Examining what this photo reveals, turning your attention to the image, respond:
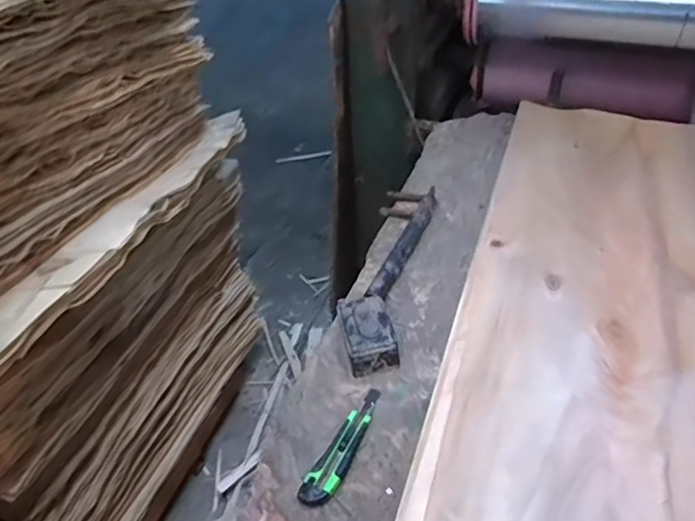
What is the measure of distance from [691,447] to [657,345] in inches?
5.87

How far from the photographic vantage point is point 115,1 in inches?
36.73

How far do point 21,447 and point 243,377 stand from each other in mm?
866

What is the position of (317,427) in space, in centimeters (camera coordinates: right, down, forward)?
(-4.2, 23.4, 75.9)

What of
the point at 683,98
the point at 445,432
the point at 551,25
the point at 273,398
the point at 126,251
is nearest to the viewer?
the point at 445,432

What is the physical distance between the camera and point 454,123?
129.4 cm

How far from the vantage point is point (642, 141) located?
1.166 m

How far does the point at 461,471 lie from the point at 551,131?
833mm

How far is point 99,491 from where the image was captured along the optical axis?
1155 millimetres

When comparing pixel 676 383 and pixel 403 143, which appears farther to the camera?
pixel 403 143

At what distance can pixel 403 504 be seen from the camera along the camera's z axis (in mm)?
649

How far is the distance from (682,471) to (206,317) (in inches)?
45.78

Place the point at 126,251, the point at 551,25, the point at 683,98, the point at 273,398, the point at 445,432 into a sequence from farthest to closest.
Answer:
the point at 273,398 → the point at 683,98 → the point at 551,25 → the point at 126,251 → the point at 445,432

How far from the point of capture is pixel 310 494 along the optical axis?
0.670 metres

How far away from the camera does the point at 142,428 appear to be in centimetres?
127.6

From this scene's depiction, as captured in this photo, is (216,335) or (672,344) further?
(216,335)

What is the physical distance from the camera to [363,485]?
2.264 feet

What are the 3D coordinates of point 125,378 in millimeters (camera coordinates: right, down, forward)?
(-472, 252, 1169)

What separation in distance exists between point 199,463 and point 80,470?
0.508 meters

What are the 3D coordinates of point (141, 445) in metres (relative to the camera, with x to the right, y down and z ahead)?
(-0.482, 0.435, 1.286)

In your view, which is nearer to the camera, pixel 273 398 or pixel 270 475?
pixel 270 475

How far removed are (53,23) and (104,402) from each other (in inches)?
27.61

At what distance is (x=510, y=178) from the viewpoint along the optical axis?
42.00 inches
